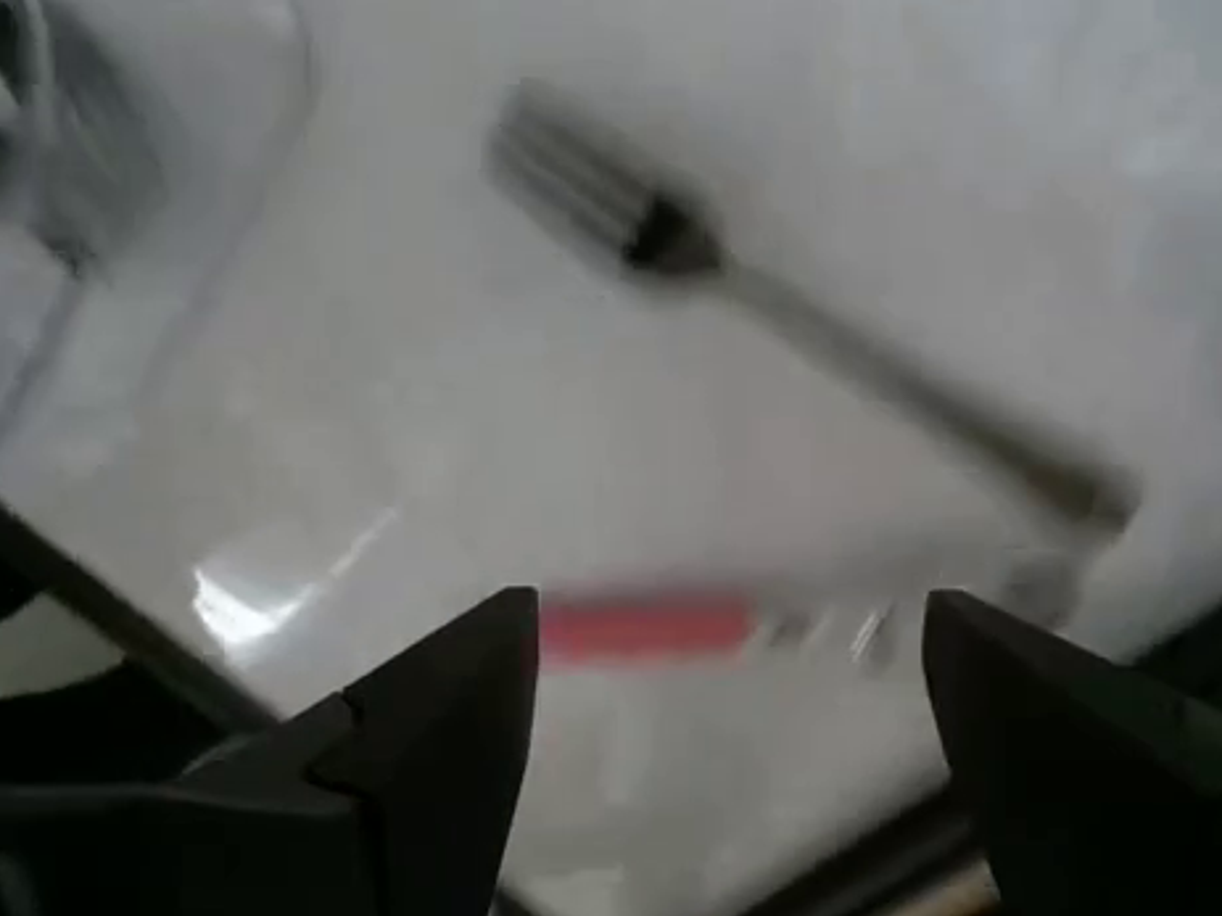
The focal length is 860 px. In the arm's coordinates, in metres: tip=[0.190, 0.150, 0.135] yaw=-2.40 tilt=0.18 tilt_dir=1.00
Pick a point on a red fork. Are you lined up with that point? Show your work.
Red fork: pixel (642, 629)
Spot straight below the gripper: (783, 360)
Error right in the picture ≈ -0.037 m
Error up in the picture ≈ -0.087 m
Picture right, in the arm's axes = (cos(yaw), sin(yaw)) = (cos(-2.40), sin(-2.40)) = (-0.737, -0.675)
Picture up, in the arm's axes = (-sin(yaw), cos(yaw)) = (0.675, -0.737)
Move = error right × picture right + error up × picture up = -0.037 × (-0.737, -0.675) + (-0.087) × (0.675, -0.737) = (-0.031, 0.089) m
Target = tip + move = (0.190, 0.150) + (-0.031, 0.089) = (0.159, 0.239) m
Distance to move = √((-0.031)² + 0.089²) = 0.094 m
Lined up (within 0.02 m)? 0.094 ≥ 0.02, so no
